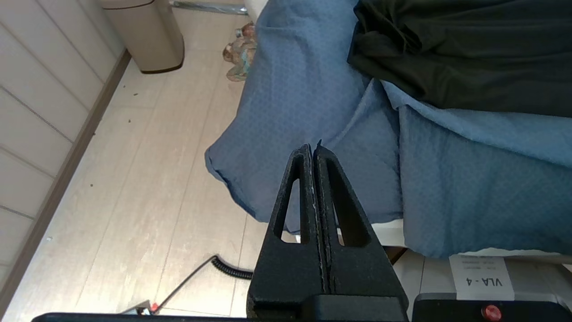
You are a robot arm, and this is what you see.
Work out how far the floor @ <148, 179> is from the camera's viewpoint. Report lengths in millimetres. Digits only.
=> 1022
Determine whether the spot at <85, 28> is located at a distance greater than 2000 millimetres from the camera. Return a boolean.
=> False
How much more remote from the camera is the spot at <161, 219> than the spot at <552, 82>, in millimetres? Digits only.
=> 656
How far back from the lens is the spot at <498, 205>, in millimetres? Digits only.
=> 336
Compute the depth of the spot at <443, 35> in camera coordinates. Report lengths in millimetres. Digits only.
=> 291
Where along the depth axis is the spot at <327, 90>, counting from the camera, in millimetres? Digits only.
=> 306
